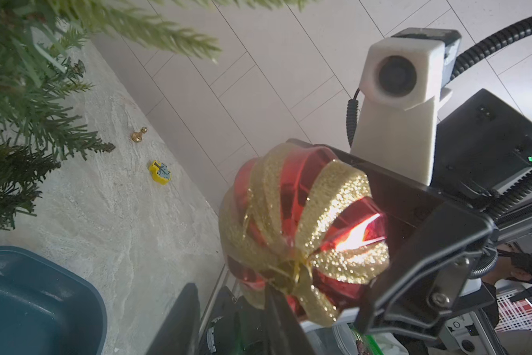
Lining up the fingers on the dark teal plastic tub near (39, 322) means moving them 22.5 cm left and 22.7 cm down.
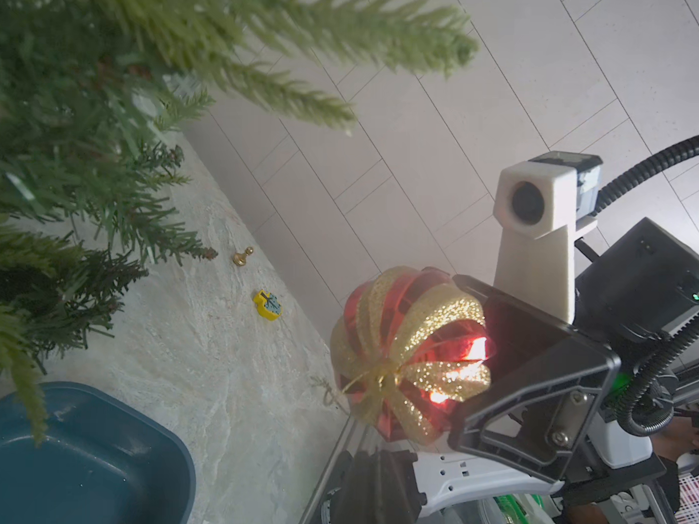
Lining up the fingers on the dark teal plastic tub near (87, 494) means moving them 24.7 cm left and 20.4 cm down.
